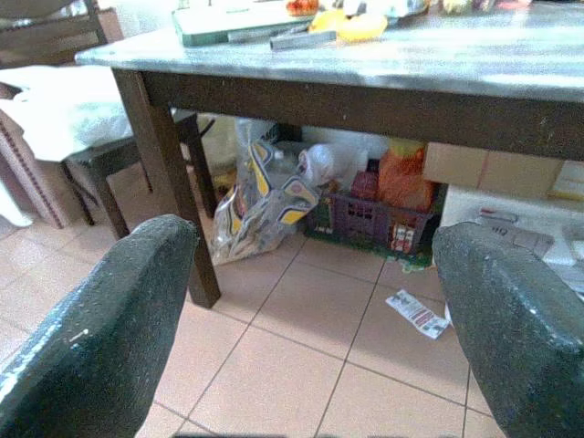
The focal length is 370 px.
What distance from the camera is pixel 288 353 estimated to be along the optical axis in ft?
3.010

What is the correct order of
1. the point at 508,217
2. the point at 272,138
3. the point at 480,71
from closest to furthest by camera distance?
the point at 480,71
the point at 508,217
the point at 272,138

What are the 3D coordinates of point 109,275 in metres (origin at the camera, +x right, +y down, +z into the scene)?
(-0.033, 0.011, 0.067)

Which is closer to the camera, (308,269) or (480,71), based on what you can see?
(480,71)

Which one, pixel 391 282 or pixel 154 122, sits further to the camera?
pixel 391 282

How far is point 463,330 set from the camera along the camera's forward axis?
0.291 feet

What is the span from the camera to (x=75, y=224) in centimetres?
140.8

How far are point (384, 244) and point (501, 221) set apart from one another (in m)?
0.367

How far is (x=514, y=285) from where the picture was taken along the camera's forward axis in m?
0.067

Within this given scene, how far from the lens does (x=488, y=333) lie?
7.6 cm

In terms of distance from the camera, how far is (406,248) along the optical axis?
3.700 ft

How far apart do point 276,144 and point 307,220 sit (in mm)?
273

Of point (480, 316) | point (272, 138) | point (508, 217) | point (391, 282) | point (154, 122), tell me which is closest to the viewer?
point (480, 316)

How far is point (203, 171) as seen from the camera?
4.148ft

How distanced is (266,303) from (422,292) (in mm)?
431

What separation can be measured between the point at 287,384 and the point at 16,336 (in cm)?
77.8

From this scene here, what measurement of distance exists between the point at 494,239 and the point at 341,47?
1.602 feet

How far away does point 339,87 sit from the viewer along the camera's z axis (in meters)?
0.481

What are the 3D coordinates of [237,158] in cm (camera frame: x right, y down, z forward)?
(-18.3, -19.2, 127.2)

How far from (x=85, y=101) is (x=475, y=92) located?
91.8 cm

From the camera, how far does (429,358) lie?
87.6 centimetres

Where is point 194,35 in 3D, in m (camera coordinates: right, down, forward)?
(-0.155, -0.289, 0.597)

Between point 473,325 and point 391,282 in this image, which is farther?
point 391,282
